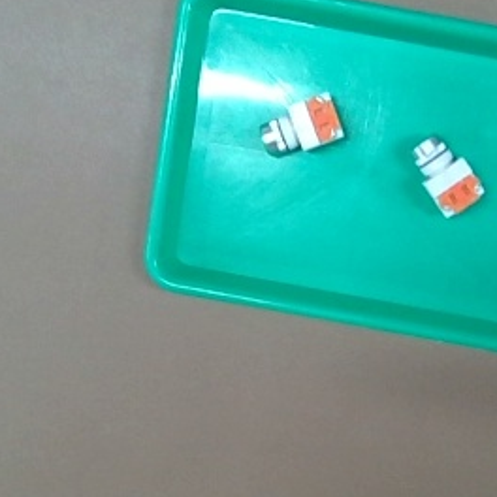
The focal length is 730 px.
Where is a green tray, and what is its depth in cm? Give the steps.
Pixel: (343, 309)
Edges: (340, 321), (398, 8)
Apparent size = √((398 - 340)² + (321 - 8)²) = 318 px
Real size ≈ 25.2 cm
Distance = focal length · real size / apparent size = 730 · 25.2 / 318 = 57.8 cm
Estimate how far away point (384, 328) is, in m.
0.609
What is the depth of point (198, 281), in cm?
61.3
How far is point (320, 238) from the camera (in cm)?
62.0
